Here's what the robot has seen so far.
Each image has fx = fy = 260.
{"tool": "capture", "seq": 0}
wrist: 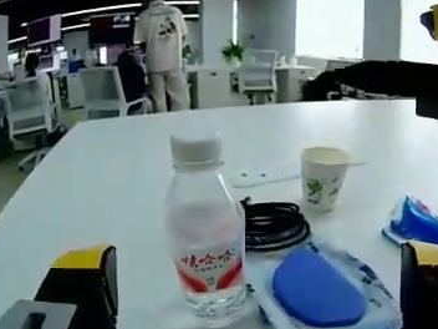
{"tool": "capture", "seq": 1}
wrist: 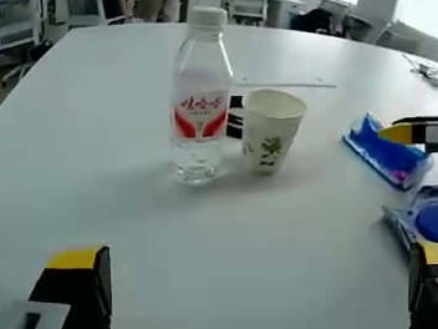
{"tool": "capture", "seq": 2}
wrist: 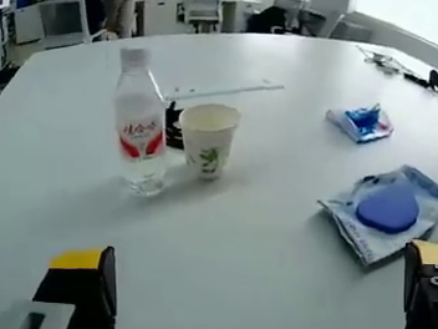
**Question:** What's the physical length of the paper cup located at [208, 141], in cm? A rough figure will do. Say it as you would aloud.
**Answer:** nine centimetres

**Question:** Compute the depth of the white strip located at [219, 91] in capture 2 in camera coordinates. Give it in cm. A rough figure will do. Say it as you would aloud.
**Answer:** fifty-seven centimetres

